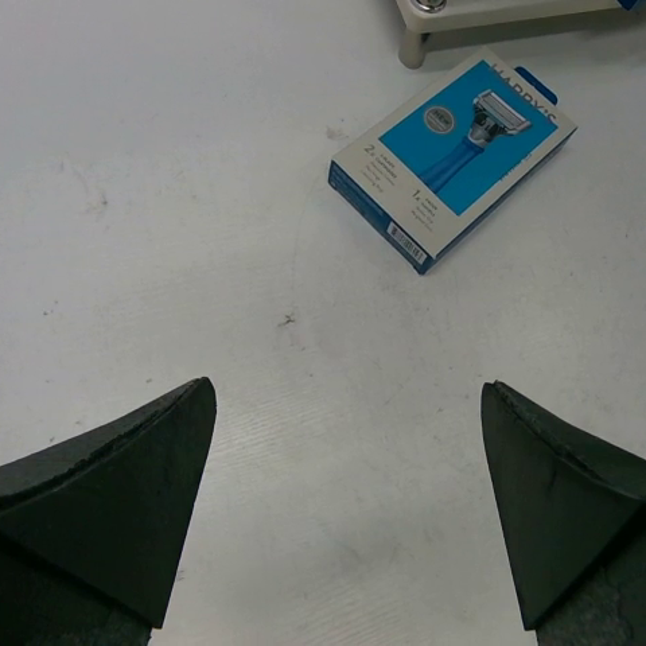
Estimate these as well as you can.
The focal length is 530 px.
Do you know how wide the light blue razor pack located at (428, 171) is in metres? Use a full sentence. Edge to edge, the light blue razor pack located at (428, 171) spans 0.109 metres.
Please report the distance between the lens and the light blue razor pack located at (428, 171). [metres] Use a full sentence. Relative to the camera, the light blue razor pack located at (428, 171) sits at a depth of 0.414 metres.
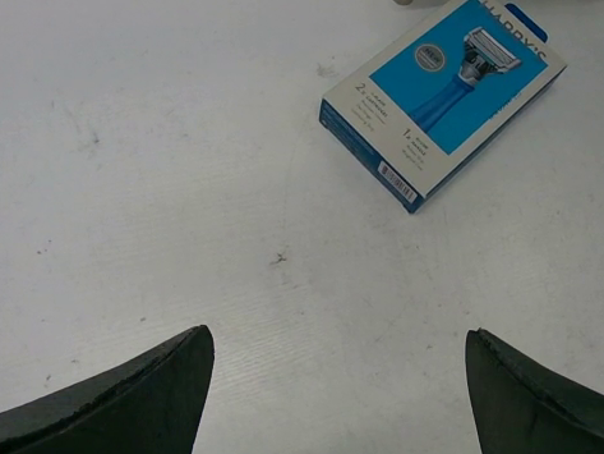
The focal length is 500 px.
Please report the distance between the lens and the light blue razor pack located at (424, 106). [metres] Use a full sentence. Relative to the camera, the light blue razor pack located at (424, 106) sits at a depth of 0.396 metres.
